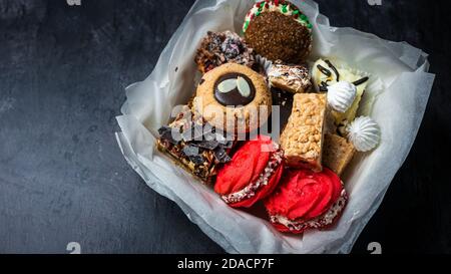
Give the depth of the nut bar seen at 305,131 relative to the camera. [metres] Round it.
0.65 metres
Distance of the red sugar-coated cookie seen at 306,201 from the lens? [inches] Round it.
26 inches
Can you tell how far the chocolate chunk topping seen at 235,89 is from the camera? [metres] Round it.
0.66 metres
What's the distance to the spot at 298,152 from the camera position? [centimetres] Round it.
64 centimetres
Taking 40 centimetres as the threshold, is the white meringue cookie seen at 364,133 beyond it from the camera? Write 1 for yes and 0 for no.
1
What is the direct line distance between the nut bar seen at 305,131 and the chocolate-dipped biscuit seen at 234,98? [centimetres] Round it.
6 centimetres
